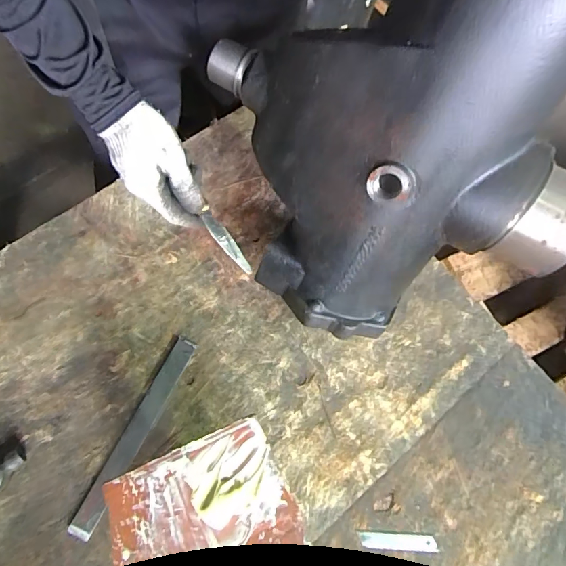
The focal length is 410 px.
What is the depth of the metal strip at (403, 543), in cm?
52.6
